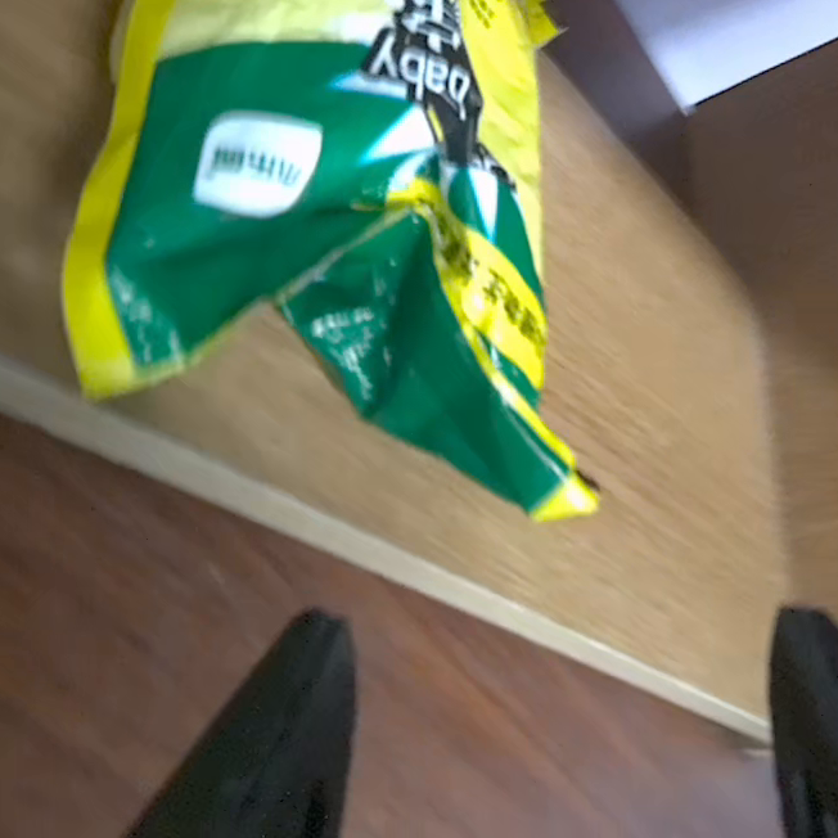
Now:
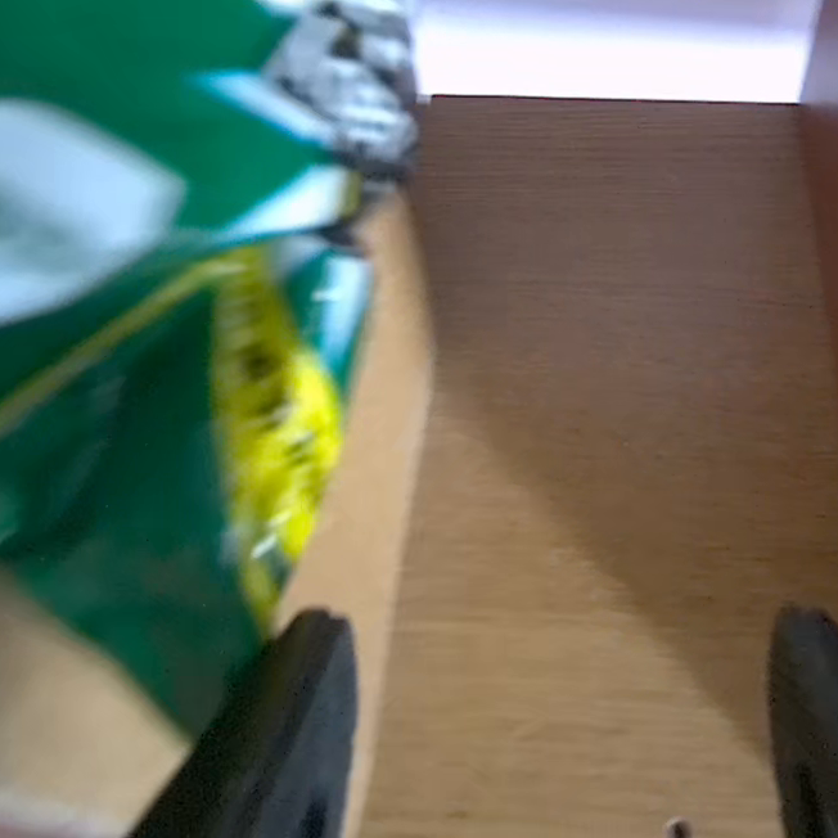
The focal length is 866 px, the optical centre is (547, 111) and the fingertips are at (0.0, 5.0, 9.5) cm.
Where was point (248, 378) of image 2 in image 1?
[452, 258]
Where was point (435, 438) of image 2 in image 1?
[776, 377]
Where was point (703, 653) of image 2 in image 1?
out of view
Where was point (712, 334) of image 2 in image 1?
out of view
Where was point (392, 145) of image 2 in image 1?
[453, 89]
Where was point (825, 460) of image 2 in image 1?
out of view
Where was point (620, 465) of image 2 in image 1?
out of view
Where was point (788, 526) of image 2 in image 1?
out of view
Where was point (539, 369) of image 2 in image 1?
out of view
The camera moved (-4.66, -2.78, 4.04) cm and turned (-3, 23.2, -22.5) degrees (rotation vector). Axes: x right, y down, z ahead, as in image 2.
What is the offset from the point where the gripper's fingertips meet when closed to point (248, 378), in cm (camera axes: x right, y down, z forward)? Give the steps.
Match in image 1: (452, 258)
Lens distortion: small
Without the rotation = (452, 258) rotated by (3, -23.2, 22.5) degrees = (19, 101)
Disparity in y = 101 − 378 = -277 px
Pixels from centre = 101 − 111 = -10 px
Depth = (focal length × move down − pixels from centre × move ahead) ÷ disparity = (866 × (-2.78) − (-10) × 4.04) ÷ (-277) = (-2407.48 − (-40.4)) ÷ (-277) = -2367.08 ÷ (-277) = 8.5 cm
Right of the camera = (x − centre x) × depth ÷ focal length = (248 − 547) × 8.5 ÷ 866 = -2.9 cm
Down from the camera = (y − centre y) × depth ÷ focal length = (378 − 111) × 8.5 ÷ 866 = 2.6 cm
From the fingertips = (right, down, depth) − fingertips = (-2.9, 2.6, 8.5) − (0.0, 5.0, 9.5) = (-2.9, -2.4, -1.0) cm
If I closed now, would that point be between the fingertips? no
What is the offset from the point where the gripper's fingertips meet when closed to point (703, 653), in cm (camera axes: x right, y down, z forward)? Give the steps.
Match in image 1: out of view, so can't triangulate
Depth ≈ 25.1 cm
Right of the camera ≈ 4.5 cm
Down from the camera ≈ 14.7 cm
From the fingertips = (right, down, depth) − fingertips = (4.5, 14.7, 25.1) − (0.0, 5.0, 9.5) = (4.5, 9.7, 15.6) cm
If I closed now, would that point be between the fingertips? no
